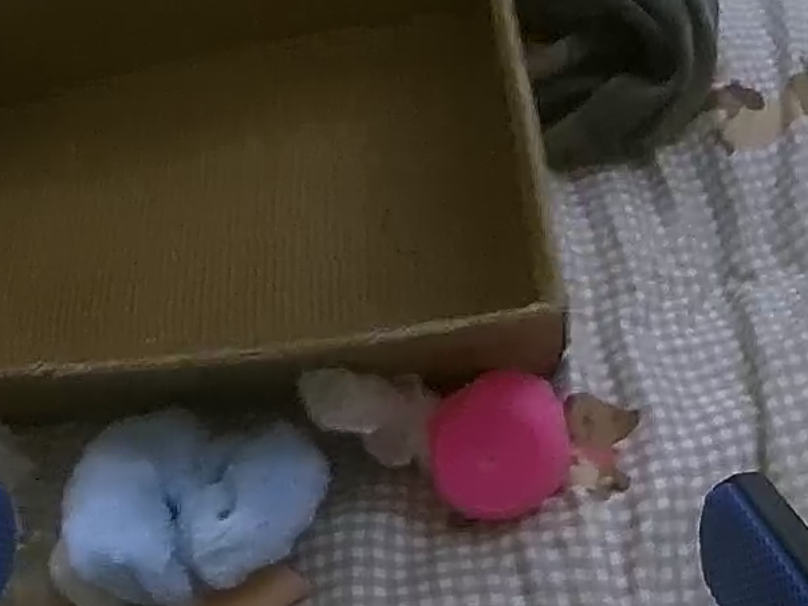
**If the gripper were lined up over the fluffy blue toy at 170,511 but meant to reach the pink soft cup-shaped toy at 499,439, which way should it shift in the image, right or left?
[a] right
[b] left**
a

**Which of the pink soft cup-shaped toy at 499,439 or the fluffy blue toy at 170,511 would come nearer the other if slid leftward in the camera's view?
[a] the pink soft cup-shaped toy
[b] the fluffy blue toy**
a

